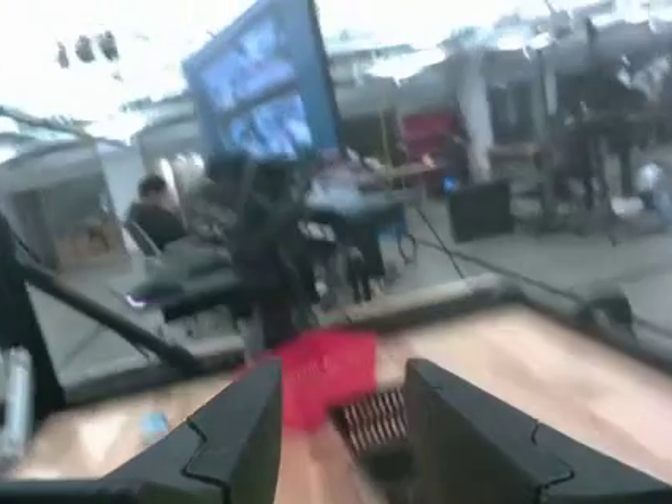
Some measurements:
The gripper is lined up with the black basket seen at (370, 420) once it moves 6 cm to the right and 24 cm down.
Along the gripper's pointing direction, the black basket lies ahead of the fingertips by 32 cm.
